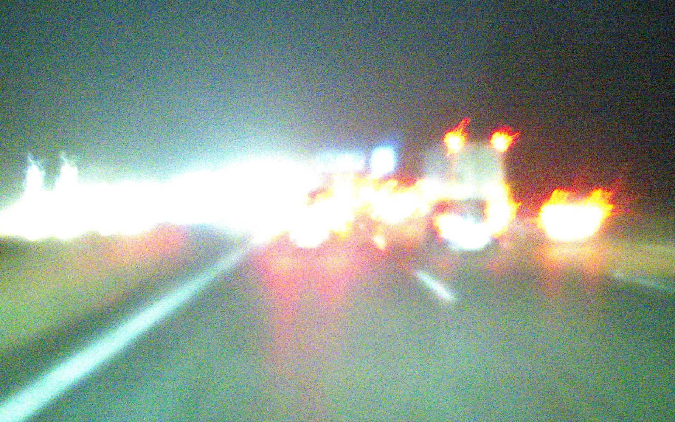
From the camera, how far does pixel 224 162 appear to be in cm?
5165

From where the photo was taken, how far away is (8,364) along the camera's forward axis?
10922mm

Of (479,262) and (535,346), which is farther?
(479,262)

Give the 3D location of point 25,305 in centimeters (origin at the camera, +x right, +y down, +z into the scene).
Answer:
(-323, 102, 1253)

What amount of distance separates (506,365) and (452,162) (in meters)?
46.6

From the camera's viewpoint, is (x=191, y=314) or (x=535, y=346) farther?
(x=191, y=314)

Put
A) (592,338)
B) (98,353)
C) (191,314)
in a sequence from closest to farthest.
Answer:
1. (98,353)
2. (592,338)
3. (191,314)

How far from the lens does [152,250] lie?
69.9 ft

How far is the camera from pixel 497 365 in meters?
10.8

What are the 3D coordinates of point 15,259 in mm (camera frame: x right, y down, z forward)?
(-3290, 536, 12388)

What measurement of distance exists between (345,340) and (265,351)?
1028mm

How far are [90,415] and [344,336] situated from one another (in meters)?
4.86

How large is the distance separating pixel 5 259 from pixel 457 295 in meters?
7.68

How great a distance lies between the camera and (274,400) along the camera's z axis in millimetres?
8808

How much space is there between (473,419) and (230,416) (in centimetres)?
168

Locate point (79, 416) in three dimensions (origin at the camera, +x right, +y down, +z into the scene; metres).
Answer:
(-1.74, 1.42, 8.18)

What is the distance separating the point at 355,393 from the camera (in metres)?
8.76

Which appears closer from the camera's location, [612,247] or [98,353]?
[98,353]

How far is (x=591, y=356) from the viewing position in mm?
11486

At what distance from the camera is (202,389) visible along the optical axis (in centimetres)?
945

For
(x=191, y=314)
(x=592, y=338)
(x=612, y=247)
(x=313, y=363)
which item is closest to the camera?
(x=313, y=363)

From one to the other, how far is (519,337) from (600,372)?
7.12ft

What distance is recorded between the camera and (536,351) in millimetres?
11835
